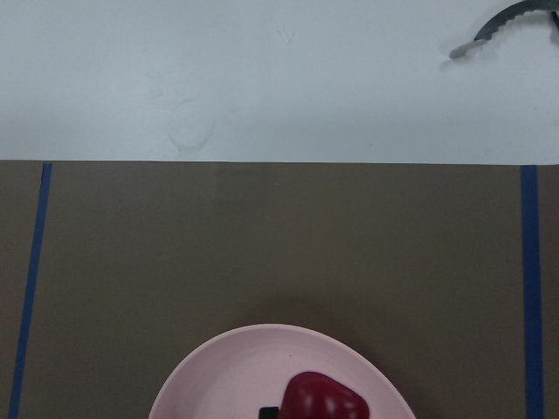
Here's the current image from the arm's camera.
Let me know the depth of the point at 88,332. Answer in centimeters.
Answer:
34.7
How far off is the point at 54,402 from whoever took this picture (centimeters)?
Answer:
34.6
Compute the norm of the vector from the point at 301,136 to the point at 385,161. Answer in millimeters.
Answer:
91
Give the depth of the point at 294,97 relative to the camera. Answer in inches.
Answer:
17.2
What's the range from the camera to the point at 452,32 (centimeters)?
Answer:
40.6
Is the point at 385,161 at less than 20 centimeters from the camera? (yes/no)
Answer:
No.
